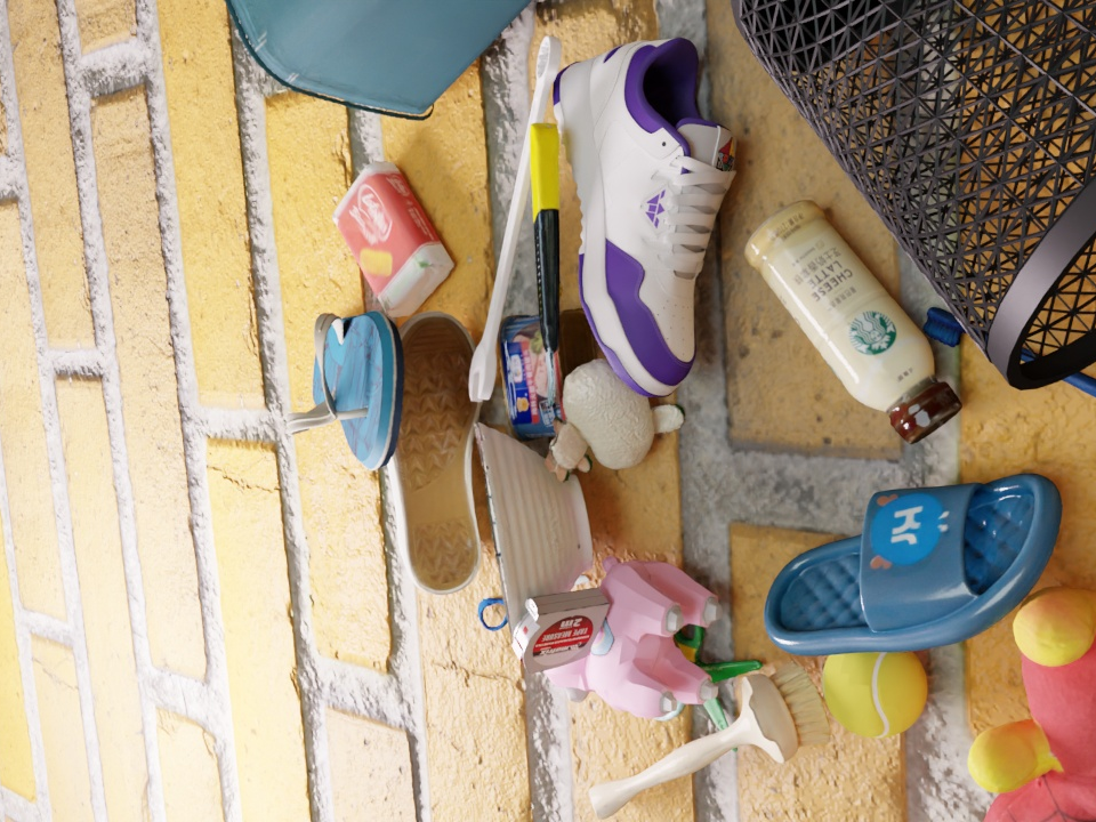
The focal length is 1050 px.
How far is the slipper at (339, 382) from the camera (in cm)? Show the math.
Edges: (369, 311), (369, 470)
Real span parallel to the image plane ~ 13.1 cm
Span in pixels = 470 - 311 = 159 px
Depth = focal length * real span / span in pixels = 1050 * 13.1 / 159 = 86.5 cm
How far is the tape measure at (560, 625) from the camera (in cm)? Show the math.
Edges: (513, 631), (600, 631)
Real span parallel to the image plane ~ 6.1 cm
Span in pixels = 600 - 513 = 87 px
Depth = focal length * real span / span in pixels = 1050 * 6.1 / 87 = 73.6 cm
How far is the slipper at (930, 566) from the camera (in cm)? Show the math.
Edges: (770, 586), (1053, 551)
Real span parallel to the image plane ~ 17.2 cm
Span in pixels = sqrt((1053 - 770)**2 + (586 - 551)**2) = 285 px
Depth = focal length * real span / span in pixels = 1050 * 17.2 / 285 = 63.4 cm
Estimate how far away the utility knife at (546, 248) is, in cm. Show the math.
Edges: (543, 123), (554, 406)
Real span parallel to the image plane ~ 19.8 cm
Span in pixels = sqrt((554 - 543)**2 + (406 - 123)**2) = 283 px
Depth = focal length * real span / span in pixels = 1050 * 19.8 / 283 = 73.5 cm
